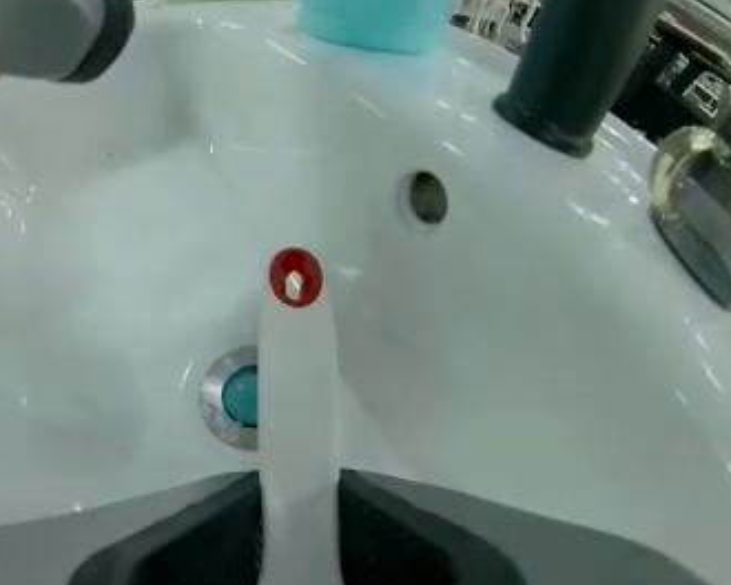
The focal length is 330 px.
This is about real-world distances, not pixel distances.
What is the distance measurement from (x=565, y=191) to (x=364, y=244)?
0.276 ft

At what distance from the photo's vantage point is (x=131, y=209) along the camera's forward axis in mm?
206

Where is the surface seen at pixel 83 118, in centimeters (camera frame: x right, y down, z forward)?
(-21.2, -14.0, 18.7)

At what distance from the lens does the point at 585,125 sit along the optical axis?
114 millimetres

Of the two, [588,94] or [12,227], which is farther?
[12,227]

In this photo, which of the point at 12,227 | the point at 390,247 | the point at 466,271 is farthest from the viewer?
the point at 12,227

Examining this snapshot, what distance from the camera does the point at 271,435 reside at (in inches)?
3.76

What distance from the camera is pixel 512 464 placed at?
118mm

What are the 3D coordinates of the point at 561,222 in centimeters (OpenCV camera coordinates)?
(6.5, -2.3, 10.5)

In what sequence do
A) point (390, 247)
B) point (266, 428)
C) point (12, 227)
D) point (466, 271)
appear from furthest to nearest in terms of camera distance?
point (12, 227) → point (390, 247) → point (466, 271) → point (266, 428)

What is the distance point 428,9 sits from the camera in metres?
0.14

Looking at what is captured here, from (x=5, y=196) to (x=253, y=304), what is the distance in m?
0.23

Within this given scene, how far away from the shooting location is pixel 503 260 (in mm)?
110

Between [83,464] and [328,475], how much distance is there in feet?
0.47

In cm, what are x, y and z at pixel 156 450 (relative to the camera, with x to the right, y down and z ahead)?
(-10.6, 8.3, 14.1)

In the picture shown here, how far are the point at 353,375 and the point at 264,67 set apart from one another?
7.03 inches

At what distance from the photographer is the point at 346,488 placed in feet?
0.29

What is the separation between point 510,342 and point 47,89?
333 mm

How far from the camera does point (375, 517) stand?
7.7 cm

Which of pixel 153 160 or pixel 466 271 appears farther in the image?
pixel 153 160

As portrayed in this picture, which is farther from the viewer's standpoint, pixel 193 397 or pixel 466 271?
pixel 193 397

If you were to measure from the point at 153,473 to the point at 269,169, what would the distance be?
0.604ft

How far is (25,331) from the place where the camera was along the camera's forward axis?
14.4cm
